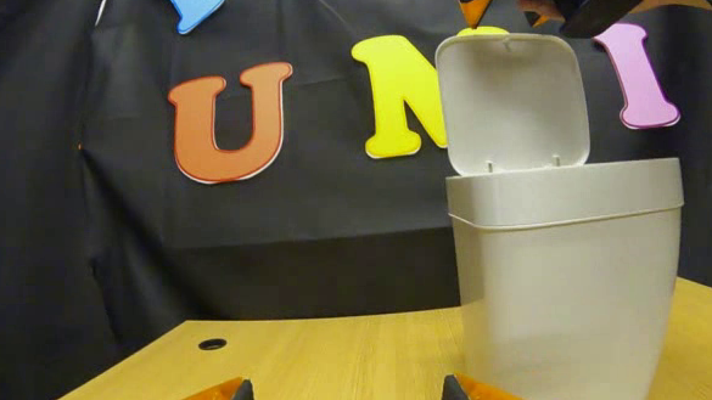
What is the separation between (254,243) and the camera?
729mm

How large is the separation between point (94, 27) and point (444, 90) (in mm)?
977

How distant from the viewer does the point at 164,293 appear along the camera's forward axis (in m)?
0.752

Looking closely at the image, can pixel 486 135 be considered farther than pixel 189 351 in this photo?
No

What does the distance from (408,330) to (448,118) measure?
1.278 feet

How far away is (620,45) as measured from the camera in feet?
2.117

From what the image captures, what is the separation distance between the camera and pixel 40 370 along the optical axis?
0.534 meters

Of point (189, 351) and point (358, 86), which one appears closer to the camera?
point (189, 351)

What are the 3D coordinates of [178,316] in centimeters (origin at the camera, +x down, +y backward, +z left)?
(28.4, -75.0, 38.9)

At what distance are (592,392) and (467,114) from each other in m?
0.341

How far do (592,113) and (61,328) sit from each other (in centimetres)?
122.5

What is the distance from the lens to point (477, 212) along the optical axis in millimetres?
266

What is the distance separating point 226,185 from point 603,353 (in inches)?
27.64

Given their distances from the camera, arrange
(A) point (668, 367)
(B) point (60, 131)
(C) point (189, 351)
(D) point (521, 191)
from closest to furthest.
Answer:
(D) point (521, 191), (A) point (668, 367), (C) point (189, 351), (B) point (60, 131)

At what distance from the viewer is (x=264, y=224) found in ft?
2.407

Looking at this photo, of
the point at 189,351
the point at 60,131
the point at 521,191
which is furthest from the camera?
the point at 60,131

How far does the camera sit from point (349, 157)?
74.5 cm

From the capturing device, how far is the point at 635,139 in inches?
25.56

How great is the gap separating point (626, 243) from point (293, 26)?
0.803 metres

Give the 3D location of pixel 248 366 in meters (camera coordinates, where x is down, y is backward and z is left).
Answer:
(0.267, -0.491, 0.153)

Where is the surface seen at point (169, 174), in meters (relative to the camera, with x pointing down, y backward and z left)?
(-0.067, -0.750, 0.390)

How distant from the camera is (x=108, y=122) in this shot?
2.494ft

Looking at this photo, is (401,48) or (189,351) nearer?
(189,351)
